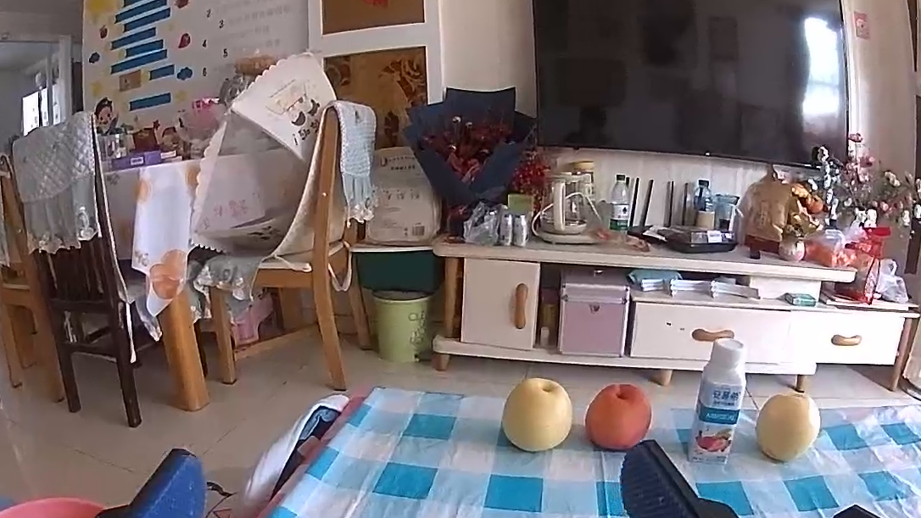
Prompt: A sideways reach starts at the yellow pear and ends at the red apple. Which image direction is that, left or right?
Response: left

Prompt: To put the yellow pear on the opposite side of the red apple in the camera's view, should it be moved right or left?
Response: left

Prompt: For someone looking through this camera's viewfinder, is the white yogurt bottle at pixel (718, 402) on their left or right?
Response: right

